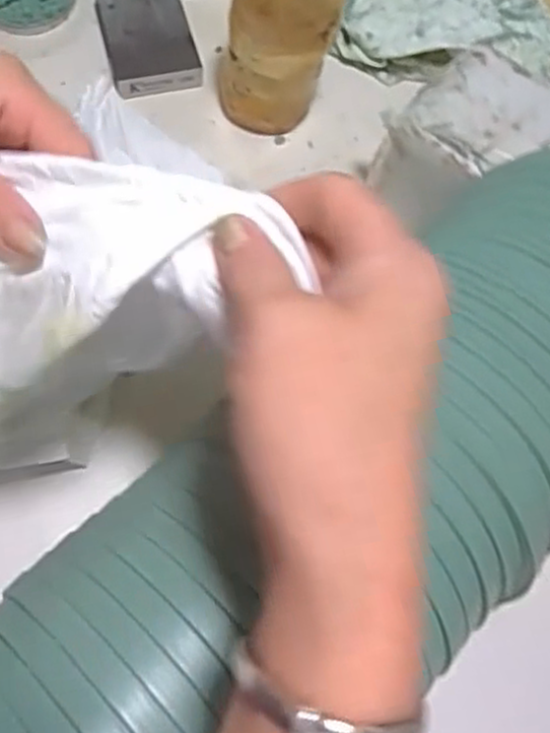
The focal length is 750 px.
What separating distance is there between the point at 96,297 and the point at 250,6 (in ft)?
0.92

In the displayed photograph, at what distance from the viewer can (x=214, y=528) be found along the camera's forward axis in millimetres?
322

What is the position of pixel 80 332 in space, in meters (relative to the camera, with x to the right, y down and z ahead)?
(-0.069, -0.012, 0.262)

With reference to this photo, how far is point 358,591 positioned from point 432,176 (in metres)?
0.34

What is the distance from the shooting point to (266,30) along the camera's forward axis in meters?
0.45

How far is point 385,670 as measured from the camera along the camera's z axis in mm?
195

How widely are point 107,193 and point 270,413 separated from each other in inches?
4.20

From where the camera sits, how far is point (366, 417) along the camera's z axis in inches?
8.05

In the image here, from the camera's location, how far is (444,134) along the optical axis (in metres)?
0.47

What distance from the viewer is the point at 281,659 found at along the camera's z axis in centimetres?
20.4

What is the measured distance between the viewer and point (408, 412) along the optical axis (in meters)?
0.21

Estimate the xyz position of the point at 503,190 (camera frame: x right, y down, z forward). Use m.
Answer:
(0.120, -0.095, 0.405)

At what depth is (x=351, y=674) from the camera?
19.4cm

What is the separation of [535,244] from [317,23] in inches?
7.45

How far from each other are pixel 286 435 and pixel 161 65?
427mm

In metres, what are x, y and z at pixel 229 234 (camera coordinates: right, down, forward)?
(-0.015, -0.044, 0.244)

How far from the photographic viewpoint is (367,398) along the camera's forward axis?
8.08 inches
